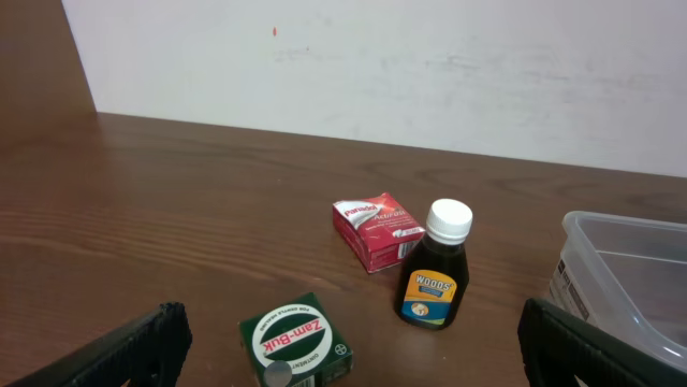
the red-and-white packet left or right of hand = right
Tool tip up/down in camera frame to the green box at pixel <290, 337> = down
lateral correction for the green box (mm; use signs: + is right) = -39
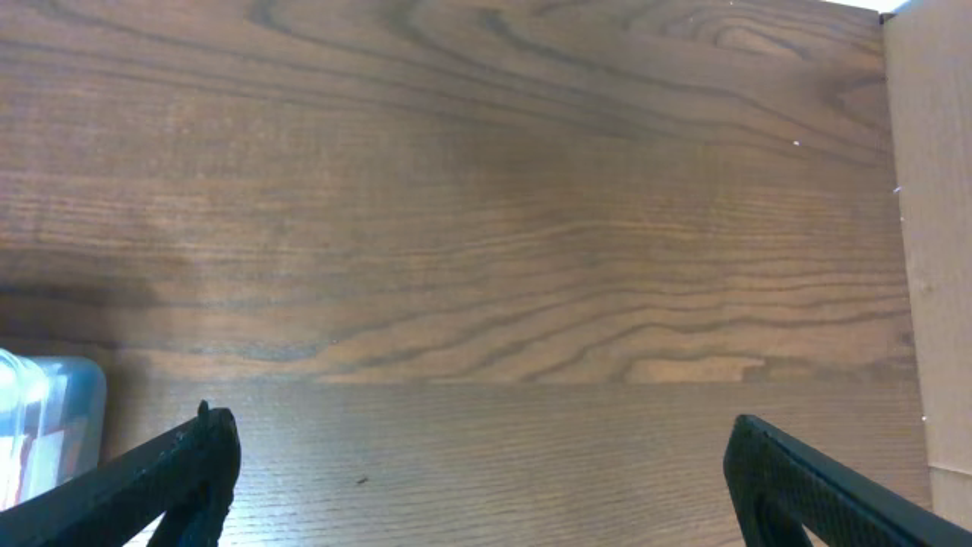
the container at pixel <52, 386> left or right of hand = left
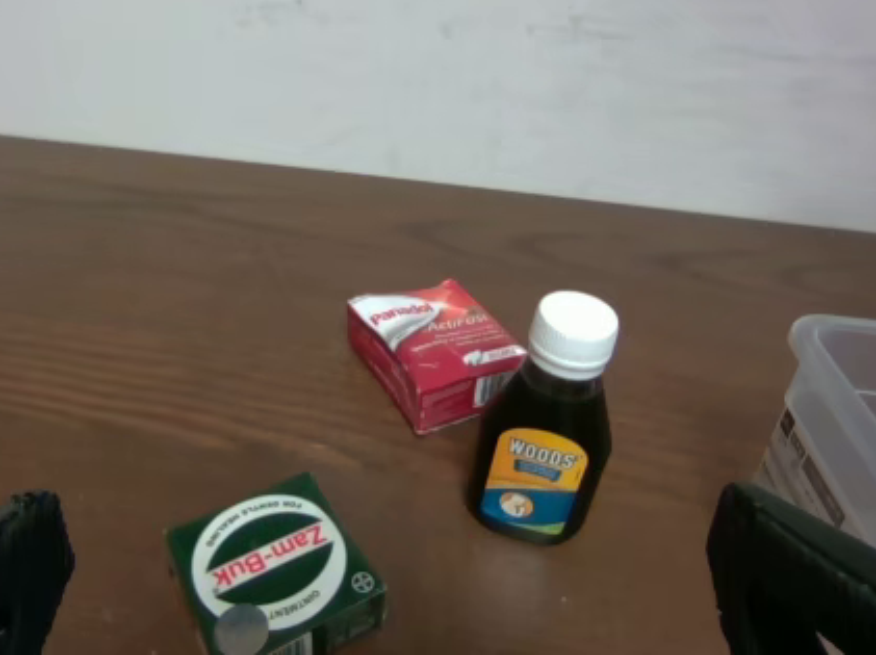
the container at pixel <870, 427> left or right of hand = right
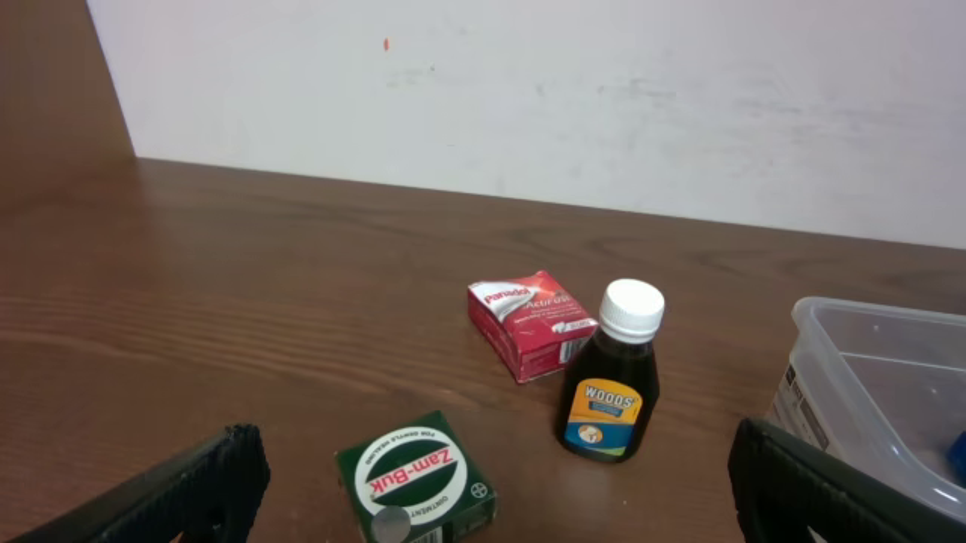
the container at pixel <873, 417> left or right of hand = right
